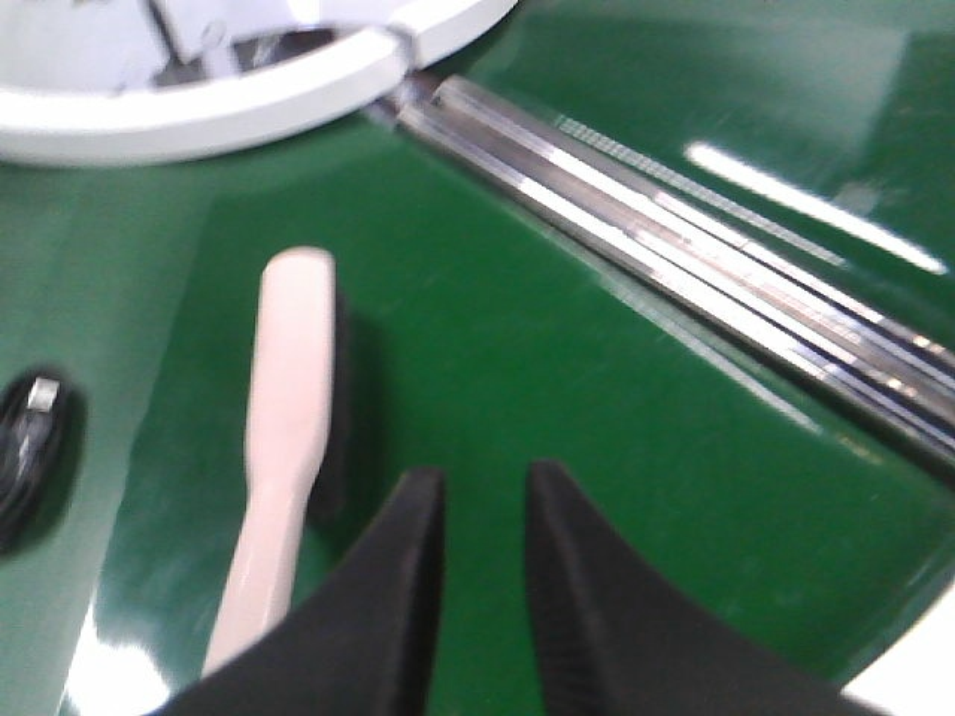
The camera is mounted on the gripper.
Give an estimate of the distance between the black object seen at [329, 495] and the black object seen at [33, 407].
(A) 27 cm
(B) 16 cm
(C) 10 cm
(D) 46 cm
(B) 16 cm
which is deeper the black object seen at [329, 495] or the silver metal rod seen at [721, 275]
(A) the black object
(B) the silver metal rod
(B) the silver metal rod
